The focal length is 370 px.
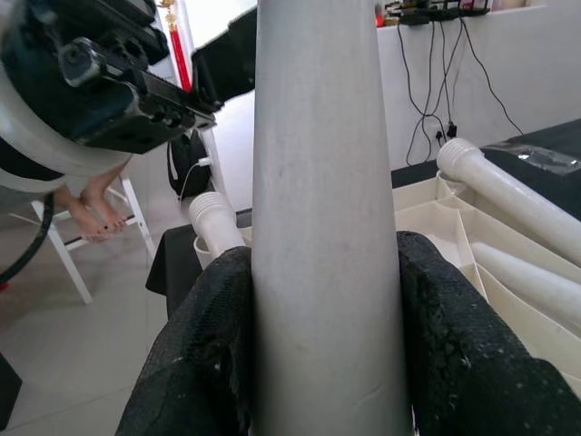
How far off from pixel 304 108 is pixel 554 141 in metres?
0.726

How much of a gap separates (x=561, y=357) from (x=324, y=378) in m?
0.262

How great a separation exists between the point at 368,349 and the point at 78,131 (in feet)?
0.374

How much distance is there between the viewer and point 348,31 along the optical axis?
0.083 m

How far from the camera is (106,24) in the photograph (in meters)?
0.120

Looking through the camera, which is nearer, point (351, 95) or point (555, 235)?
point (351, 95)

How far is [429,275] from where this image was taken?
0.233 ft

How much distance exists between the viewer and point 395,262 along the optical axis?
0.077 meters

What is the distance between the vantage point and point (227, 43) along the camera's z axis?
153 millimetres

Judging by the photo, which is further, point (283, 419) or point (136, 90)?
point (136, 90)

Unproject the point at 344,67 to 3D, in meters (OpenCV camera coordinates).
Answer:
(0.012, -0.032, 0.081)

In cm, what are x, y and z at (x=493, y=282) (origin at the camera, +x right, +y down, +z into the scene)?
(17.2, 5.6, 30.8)

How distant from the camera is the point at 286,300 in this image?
72 millimetres

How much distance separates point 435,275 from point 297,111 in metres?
0.044

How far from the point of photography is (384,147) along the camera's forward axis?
0.082m

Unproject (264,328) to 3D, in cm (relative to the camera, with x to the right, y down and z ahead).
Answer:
(-0.5, 2.3, 7.4)

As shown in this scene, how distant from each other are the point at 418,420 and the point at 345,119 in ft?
0.197

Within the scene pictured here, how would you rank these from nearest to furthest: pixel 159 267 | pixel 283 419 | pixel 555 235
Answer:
pixel 283 419 < pixel 555 235 < pixel 159 267

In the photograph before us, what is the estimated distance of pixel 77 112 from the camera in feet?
0.395

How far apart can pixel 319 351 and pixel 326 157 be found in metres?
0.038

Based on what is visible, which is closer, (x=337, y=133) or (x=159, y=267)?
(x=337, y=133)

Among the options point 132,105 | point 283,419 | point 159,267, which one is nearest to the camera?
point 283,419

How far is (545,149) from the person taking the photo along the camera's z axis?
60.6 centimetres
